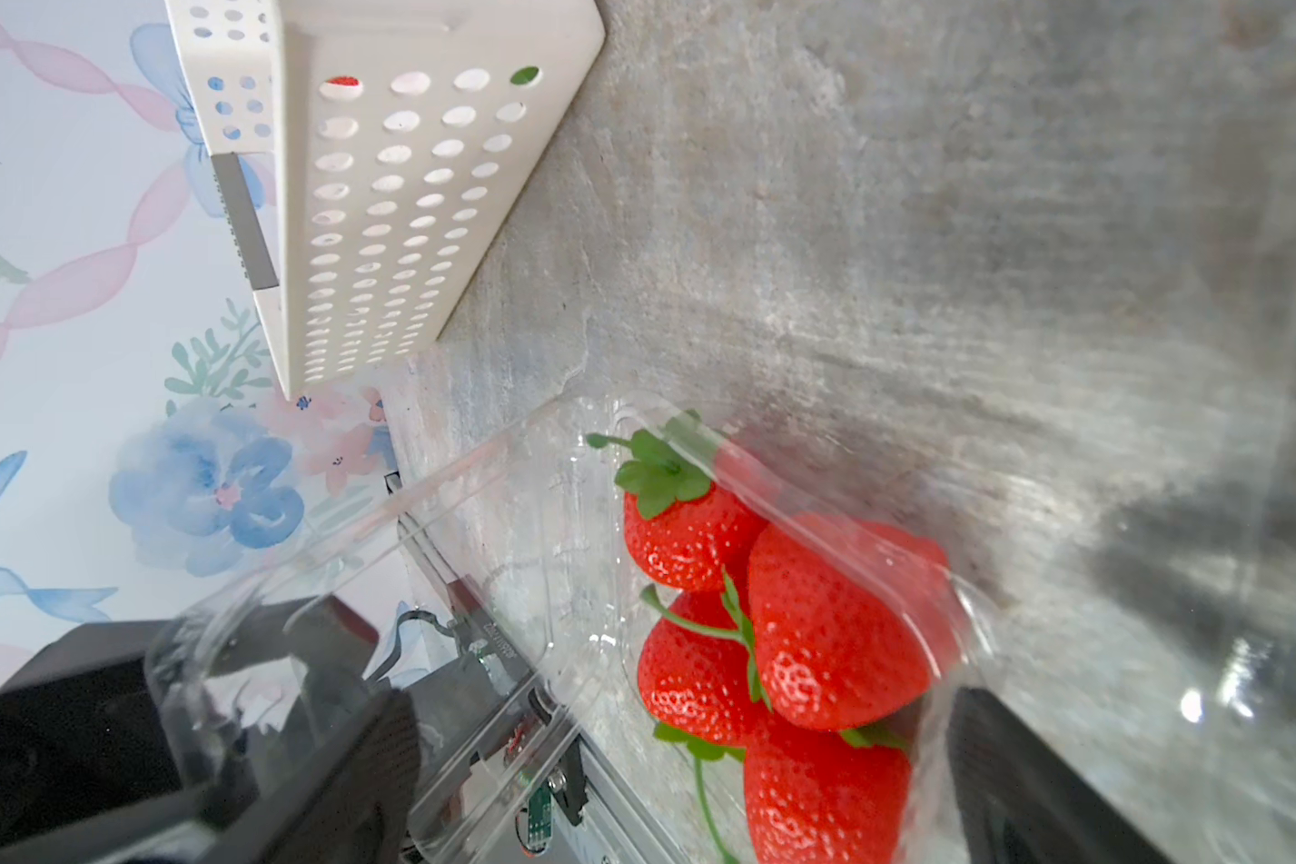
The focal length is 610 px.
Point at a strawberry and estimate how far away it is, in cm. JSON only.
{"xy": [825, 795], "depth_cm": 12.9}
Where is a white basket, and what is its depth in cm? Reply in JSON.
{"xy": [425, 42], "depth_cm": 13.9}
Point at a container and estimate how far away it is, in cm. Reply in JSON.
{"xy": [491, 545], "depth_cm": 38.4}
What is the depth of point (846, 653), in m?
0.118
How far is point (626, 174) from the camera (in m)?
0.183
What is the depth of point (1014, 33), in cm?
9.5
